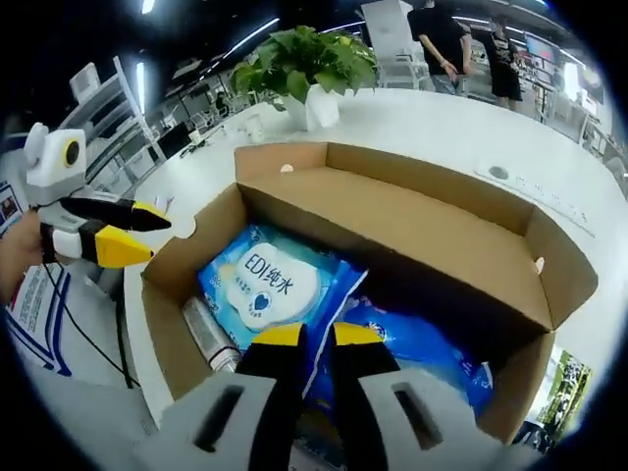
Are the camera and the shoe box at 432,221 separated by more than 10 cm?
Yes
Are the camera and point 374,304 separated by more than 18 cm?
No
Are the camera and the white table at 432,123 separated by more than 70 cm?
No
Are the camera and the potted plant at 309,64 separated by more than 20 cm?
Yes
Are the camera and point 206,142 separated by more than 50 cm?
Yes
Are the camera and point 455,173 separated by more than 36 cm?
No
